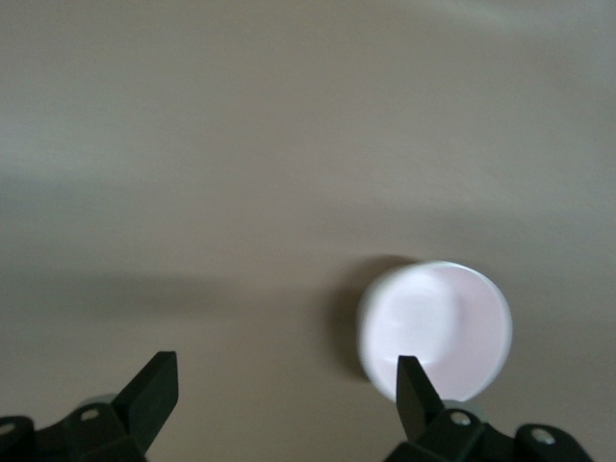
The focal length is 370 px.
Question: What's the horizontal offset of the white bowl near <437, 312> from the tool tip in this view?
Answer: 11.7 centimetres right

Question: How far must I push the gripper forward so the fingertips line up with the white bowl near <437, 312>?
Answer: about 14.9 centimetres

